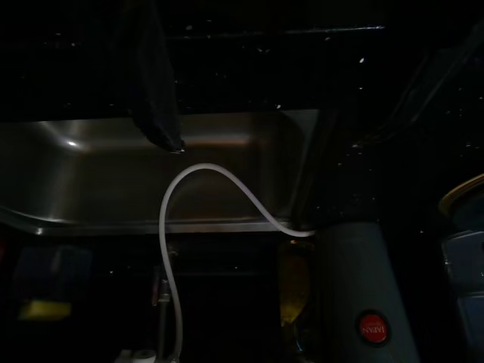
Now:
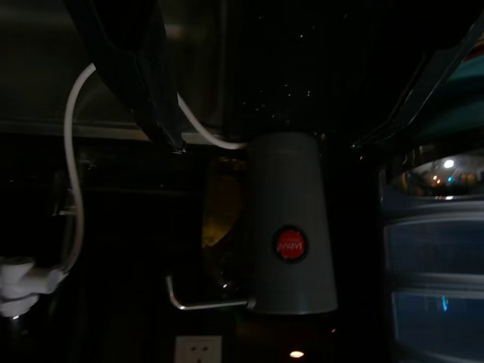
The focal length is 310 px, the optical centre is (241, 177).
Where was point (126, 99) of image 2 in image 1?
on the gripper
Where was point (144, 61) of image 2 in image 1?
on the gripper
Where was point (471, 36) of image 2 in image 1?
on the gripper
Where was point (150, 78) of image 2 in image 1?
on the gripper
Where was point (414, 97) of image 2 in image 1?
on the gripper
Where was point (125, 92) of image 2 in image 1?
on the gripper
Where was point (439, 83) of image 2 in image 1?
on the gripper
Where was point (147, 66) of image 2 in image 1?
on the gripper
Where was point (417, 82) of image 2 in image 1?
on the gripper
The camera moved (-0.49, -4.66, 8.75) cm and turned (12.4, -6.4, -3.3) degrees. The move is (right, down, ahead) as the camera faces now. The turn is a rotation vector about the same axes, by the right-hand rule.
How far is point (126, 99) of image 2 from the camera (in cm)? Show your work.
Match in image 1: it moves with the camera, so can't triangulate
Estimated depth: about 7.8 cm
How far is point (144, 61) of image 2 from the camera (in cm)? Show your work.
Match in image 1: it moves with the camera, so can't triangulate
Estimated depth: about 7.0 cm
